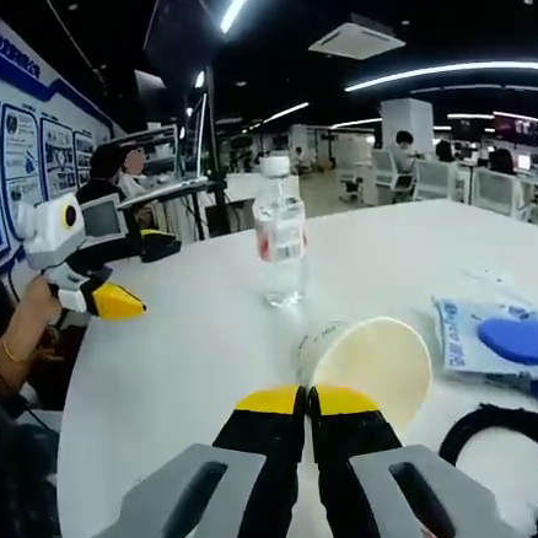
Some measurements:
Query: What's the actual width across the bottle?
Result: about 53mm
